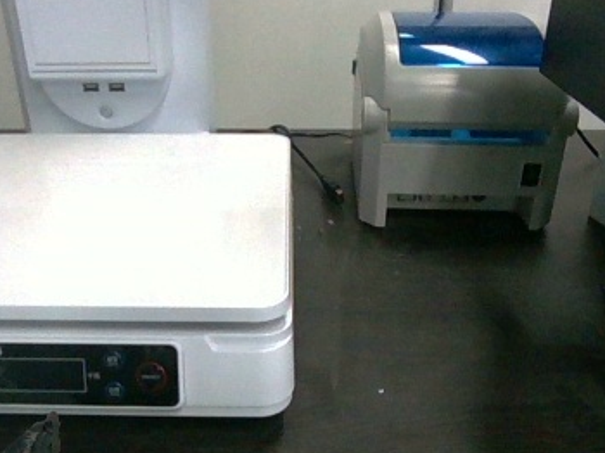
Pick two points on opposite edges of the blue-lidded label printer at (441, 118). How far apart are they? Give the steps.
Real size ≈ 18.9 cm
Edge pixels: (355, 117), (577, 122)
Apparent size = √((577 - 355)² + (122 - 117)²) = 222 px
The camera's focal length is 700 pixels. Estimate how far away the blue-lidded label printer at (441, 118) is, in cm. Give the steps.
Depth = focal length × real size / apparent size = 700 × 18.9 / 222 = 59.6 cm
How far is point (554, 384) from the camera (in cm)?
44.9
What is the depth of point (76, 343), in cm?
37.4
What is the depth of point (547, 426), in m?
0.416
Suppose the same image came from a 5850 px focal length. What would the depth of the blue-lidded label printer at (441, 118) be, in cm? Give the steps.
Depth = focal length × real size / apparent size = 5850 × 18.9 / 222 = 498.0 cm
